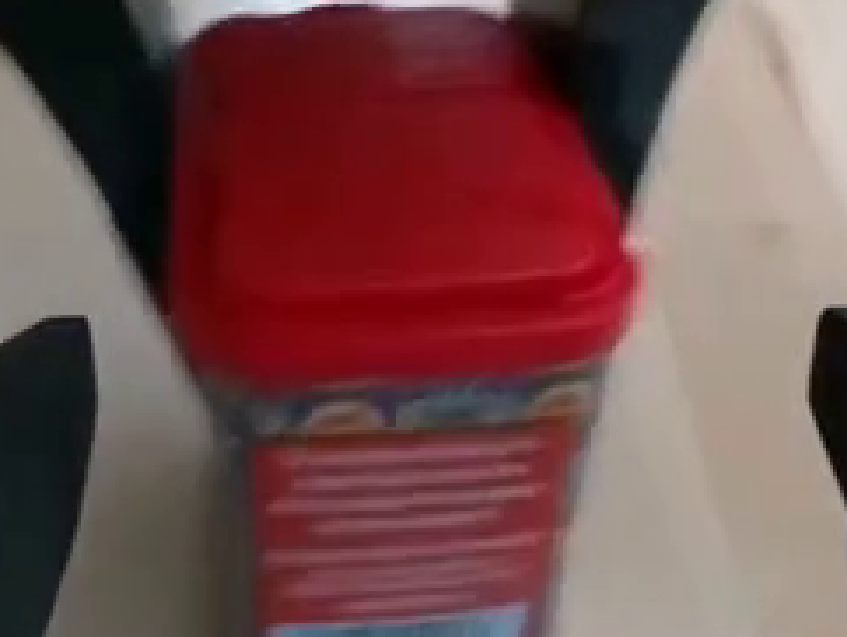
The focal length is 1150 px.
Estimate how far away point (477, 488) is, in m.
0.125
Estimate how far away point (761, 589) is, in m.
0.190
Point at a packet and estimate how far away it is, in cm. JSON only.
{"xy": [393, 383], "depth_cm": 11.4}
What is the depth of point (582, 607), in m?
0.185
